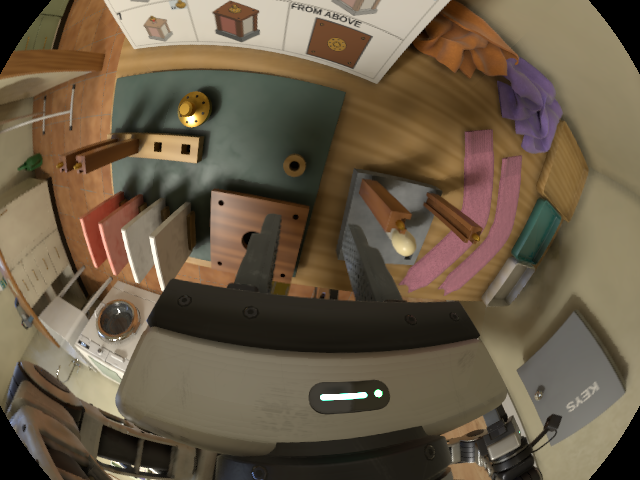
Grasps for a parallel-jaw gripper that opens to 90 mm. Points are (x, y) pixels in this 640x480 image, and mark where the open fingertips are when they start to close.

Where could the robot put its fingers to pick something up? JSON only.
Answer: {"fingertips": [[185, 129], [208, 90]]}

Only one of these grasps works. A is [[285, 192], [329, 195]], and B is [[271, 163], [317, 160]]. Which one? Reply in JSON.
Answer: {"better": "B", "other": "misses"}

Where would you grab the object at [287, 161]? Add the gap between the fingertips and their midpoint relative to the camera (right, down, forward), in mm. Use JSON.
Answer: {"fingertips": [[277, 160], [311, 166]], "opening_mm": 52, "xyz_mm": [-37, -112, 305]}

